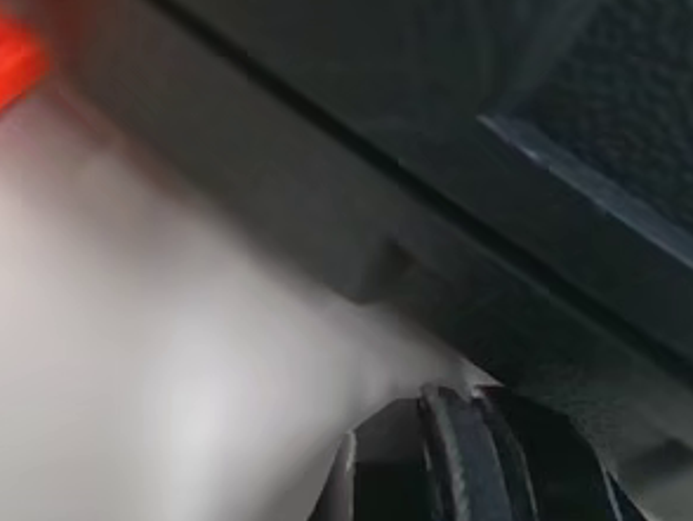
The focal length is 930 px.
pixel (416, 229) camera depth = 3.0 in
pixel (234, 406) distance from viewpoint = 3.7 in
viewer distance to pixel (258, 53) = 2.8 in
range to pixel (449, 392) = 2.8 in
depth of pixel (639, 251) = 2.4 in
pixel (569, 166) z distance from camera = 2.4 in
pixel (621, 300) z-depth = 2.6 in
